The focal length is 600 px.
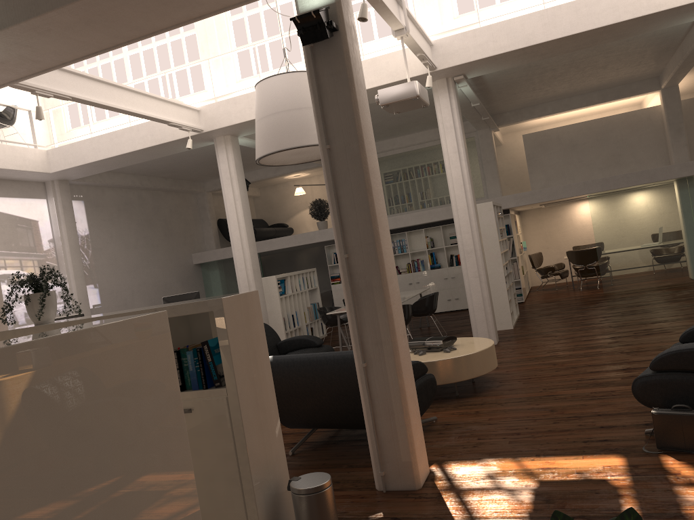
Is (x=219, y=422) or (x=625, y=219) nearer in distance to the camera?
(x=219, y=422)

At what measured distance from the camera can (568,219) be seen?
66.2 ft

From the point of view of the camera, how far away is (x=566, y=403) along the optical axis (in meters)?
6.84

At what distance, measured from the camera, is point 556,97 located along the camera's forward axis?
52.3ft

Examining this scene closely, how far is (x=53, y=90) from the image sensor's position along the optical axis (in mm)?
8460

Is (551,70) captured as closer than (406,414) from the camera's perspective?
No

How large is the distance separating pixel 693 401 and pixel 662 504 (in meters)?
1.28

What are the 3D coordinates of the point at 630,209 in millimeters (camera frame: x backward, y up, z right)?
(-15485, 1301, 7308)

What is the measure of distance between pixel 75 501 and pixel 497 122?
15973 mm

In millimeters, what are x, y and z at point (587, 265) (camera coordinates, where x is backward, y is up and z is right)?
(-16902, -143, 6757)

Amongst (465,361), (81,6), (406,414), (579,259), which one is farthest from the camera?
(579,259)

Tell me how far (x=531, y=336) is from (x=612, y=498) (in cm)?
719

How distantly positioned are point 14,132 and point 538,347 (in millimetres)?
12279

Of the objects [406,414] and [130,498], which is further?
[406,414]

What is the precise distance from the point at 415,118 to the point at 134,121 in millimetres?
6983

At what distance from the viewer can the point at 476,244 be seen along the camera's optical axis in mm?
11072

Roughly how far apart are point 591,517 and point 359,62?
4049mm

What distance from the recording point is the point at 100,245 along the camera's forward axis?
51.8 feet

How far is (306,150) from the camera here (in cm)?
857

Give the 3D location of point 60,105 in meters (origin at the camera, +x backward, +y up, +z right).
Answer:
(-13.26, 3.42, -6.32)

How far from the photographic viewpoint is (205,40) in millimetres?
13108

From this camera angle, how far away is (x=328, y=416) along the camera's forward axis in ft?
20.5

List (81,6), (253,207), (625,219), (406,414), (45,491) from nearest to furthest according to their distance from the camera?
(45,491), (406,414), (81,6), (625,219), (253,207)
